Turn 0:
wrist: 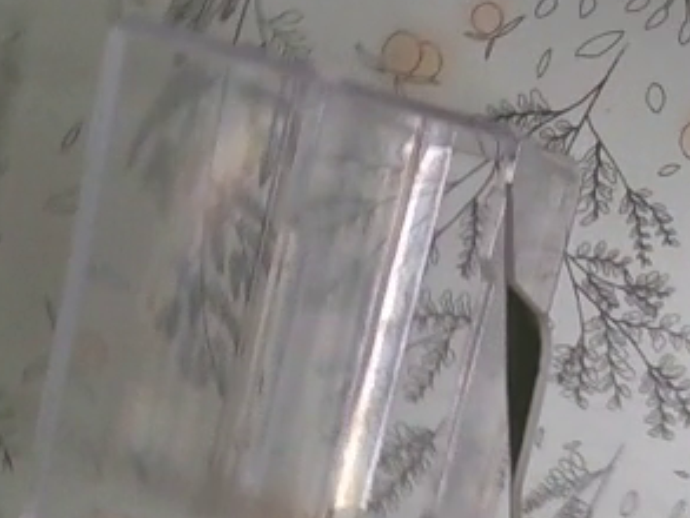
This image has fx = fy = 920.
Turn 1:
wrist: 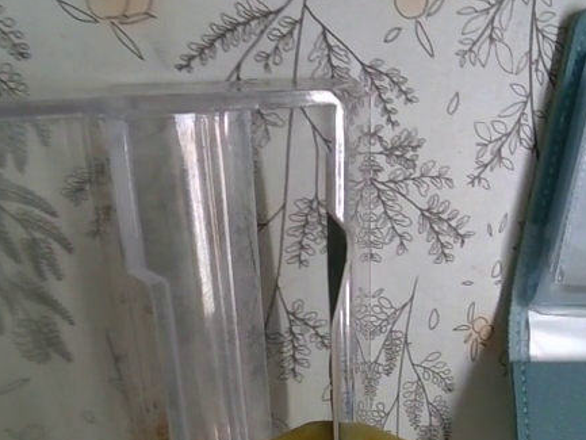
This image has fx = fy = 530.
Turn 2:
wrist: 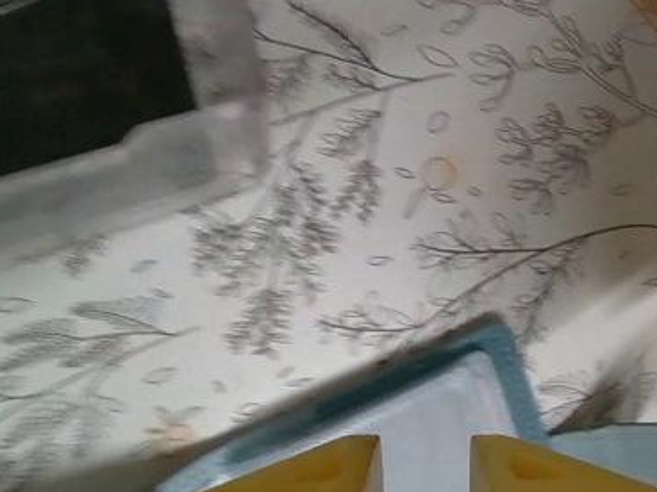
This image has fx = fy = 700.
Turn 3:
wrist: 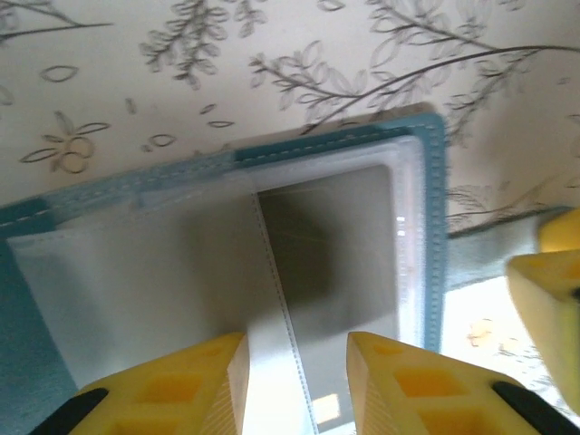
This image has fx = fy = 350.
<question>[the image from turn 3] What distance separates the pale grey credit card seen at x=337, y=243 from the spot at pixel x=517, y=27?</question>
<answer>around 3 in</answer>
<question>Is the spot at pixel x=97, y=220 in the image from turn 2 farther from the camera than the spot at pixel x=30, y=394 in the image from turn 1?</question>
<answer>yes</answer>
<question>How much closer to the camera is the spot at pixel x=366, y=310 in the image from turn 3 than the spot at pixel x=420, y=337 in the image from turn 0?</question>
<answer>4 in</answer>
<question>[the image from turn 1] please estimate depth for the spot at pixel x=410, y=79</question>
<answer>around 5 in</answer>
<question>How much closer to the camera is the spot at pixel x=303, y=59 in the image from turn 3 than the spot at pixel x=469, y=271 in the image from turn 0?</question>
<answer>5 in</answer>
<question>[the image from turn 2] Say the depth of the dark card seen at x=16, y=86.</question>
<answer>around 6 in</answer>
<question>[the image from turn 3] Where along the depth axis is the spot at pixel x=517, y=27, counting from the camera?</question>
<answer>around 4 in</answer>
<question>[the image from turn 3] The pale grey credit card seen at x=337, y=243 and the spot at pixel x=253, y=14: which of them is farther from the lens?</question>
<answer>the pale grey credit card seen at x=337, y=243</answer>
